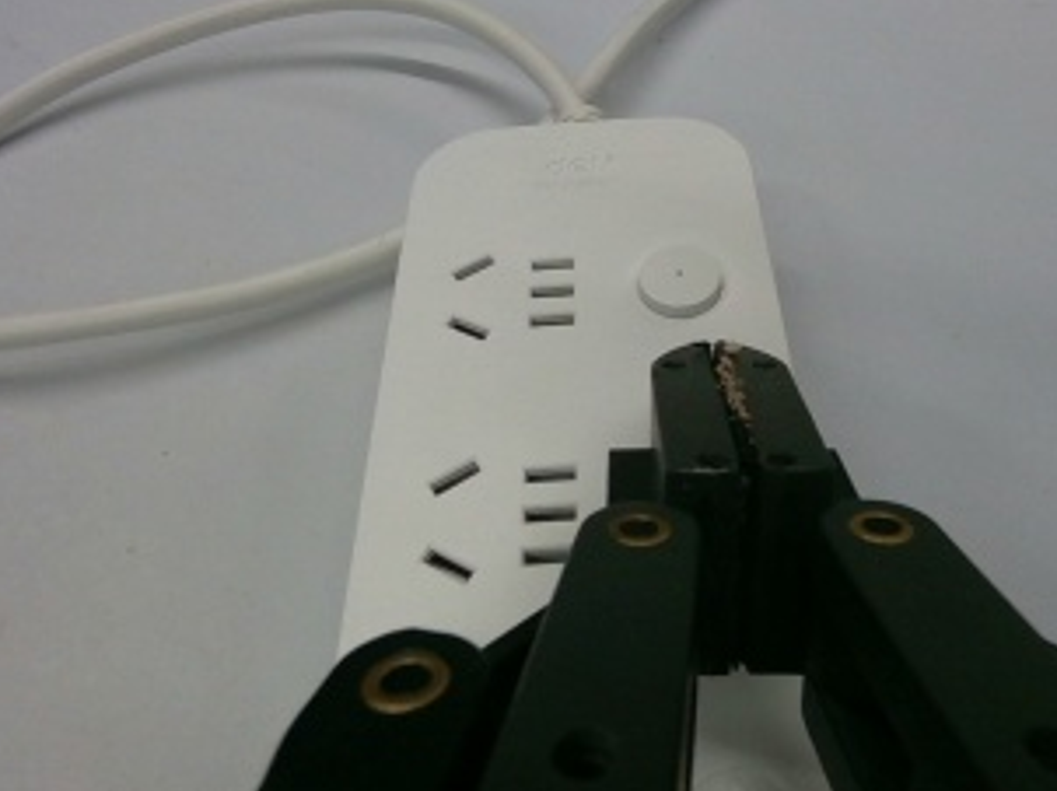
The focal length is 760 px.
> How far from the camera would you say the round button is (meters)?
Somewhere near 0.12 m.
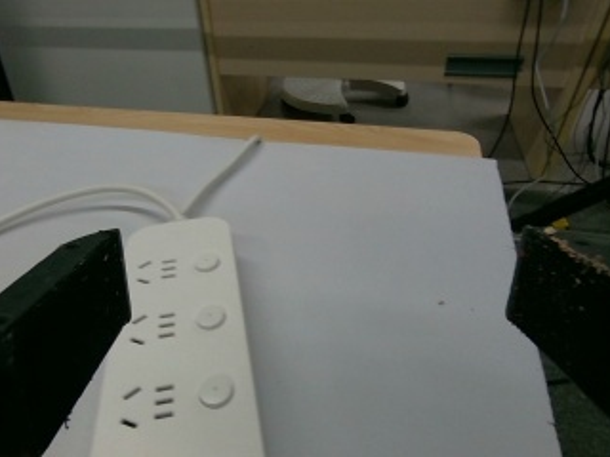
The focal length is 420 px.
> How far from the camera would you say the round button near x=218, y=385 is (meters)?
Somewhere near 0.17 m.
